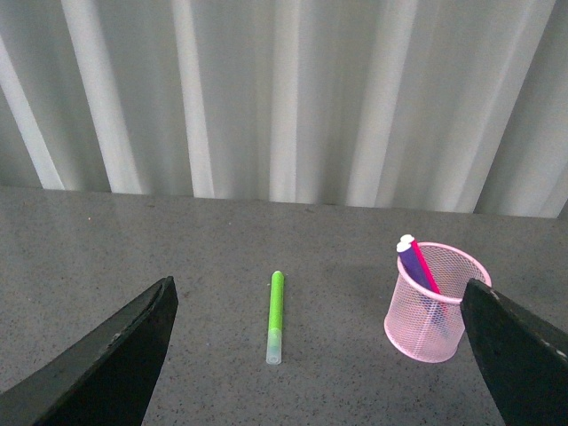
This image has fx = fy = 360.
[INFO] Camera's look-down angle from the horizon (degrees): 30
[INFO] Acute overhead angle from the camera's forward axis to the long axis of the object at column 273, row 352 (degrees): 1
